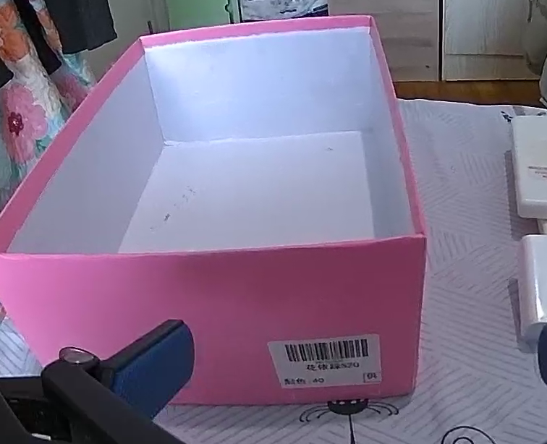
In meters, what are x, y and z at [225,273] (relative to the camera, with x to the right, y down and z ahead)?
(-0.019, 0.021, 0.216)

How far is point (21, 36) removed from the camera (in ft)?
3.427

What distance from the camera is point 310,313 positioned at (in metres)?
0.227

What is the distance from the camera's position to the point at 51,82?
45.07 inches

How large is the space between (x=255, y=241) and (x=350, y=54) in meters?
0.180

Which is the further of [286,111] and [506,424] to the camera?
[286,111]

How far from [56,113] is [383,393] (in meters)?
1.090

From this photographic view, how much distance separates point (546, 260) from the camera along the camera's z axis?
27.8 cm

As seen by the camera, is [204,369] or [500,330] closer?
[204,369]

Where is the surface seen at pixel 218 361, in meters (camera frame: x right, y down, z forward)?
(-0.028, 0.067, 0.254)

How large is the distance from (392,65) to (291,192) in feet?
6.167

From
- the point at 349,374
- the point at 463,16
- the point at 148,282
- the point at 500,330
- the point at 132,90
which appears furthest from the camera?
the point at 463,16

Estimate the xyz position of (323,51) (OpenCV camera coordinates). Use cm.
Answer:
(4.0, -14.3, 43.8)

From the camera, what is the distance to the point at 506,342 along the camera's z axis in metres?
0.280

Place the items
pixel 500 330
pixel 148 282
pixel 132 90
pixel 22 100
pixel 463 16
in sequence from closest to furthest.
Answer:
pixel 148 282 < pixel 500 330 < pixel 132 90 < pixel 22 100 < pixel 463 16

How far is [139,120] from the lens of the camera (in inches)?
17.46

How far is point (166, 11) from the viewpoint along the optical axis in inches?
96.93

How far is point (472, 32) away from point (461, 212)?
1870 millimetres

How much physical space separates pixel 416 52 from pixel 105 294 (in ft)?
6.845

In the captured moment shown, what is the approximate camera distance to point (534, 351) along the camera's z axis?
0.271m

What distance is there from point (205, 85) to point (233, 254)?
11.62 inches

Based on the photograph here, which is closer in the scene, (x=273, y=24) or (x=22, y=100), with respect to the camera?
(x=273, y=24)

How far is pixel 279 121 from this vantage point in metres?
0.484
